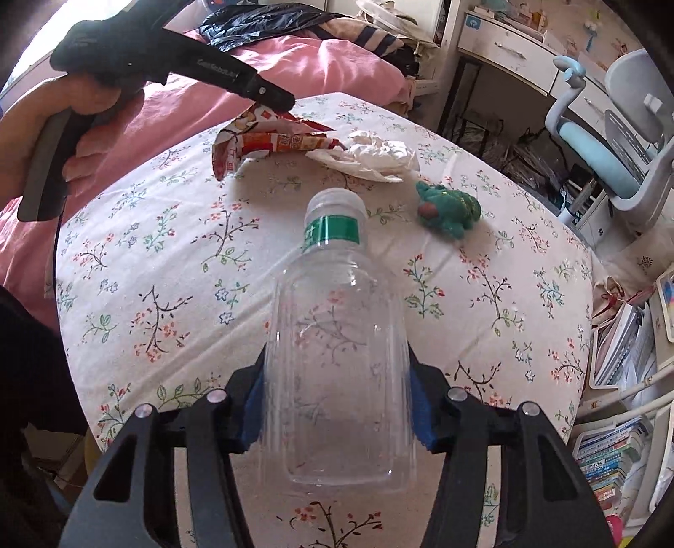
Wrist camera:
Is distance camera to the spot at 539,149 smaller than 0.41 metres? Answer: no
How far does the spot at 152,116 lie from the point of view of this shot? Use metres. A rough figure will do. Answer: 0.23 metres
